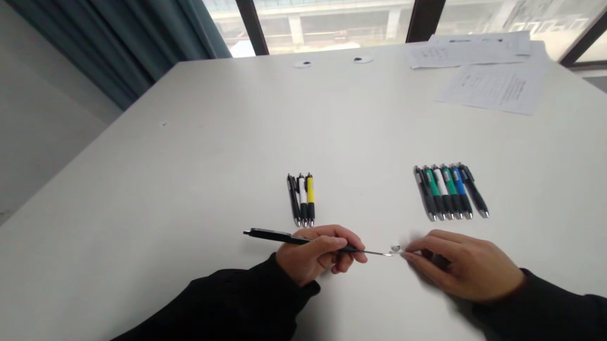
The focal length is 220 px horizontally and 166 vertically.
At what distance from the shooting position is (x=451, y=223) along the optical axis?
297 mm

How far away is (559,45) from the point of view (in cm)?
119.9

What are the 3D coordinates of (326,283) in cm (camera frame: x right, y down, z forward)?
(2.9, 19.7, 25.4)

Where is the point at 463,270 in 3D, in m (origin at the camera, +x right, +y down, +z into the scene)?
(0.168, 0.138, 0.195)

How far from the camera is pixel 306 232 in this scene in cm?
24.3

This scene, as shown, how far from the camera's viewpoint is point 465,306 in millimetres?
203

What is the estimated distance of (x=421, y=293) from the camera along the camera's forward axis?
0.23 metres

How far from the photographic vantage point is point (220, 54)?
46.71 inches

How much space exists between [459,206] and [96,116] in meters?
1.73

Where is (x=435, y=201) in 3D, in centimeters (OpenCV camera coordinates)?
(20.8, 6.4, 32.2)

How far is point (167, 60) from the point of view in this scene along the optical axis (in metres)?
1.23

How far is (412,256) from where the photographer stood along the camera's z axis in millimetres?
253

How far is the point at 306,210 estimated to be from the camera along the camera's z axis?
0.34 m
